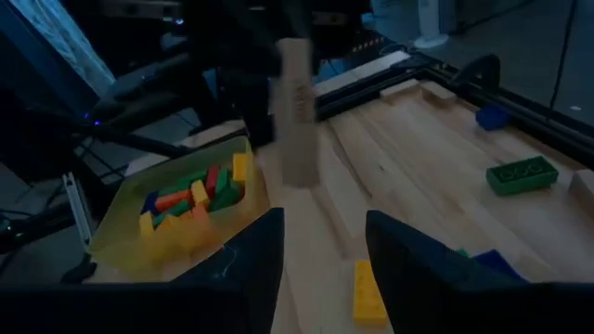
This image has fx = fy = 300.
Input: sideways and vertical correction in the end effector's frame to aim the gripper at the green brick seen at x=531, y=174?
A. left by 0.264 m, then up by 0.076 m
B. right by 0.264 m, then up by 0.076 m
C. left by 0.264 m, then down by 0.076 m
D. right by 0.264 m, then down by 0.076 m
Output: D
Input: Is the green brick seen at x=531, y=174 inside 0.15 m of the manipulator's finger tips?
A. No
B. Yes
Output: A
